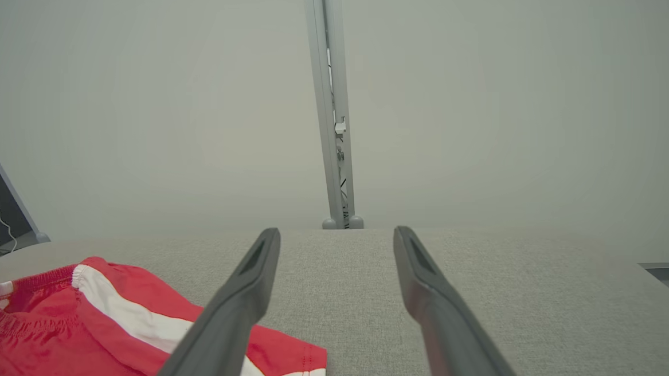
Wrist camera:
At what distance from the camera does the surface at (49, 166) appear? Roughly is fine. 78 cm.
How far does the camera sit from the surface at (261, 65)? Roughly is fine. The depth is 64 cm.
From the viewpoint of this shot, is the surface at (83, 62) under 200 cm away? yes
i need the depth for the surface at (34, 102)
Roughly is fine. 72 cm.
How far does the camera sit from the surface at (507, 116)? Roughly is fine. Estimated at 63 cm.
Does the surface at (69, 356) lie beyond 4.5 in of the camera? yes
